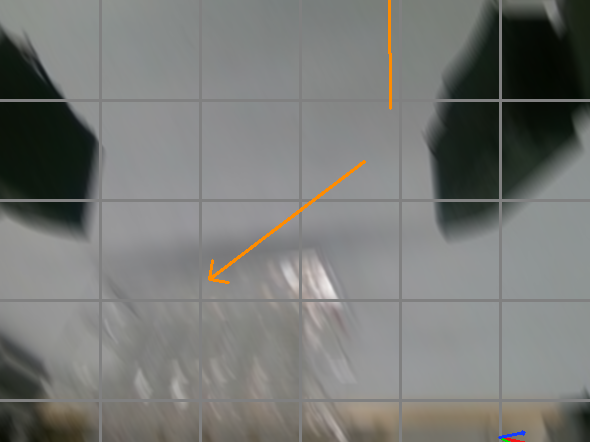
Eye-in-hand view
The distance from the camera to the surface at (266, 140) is 0.194m.
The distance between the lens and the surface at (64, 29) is 0.167m.
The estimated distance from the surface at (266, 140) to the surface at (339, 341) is 0.134m.
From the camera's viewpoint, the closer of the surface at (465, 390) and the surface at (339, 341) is the surface at (339, 341).
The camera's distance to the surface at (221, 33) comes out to 0.160m.
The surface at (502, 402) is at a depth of 0.358m.
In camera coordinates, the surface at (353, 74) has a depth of 0.164m.
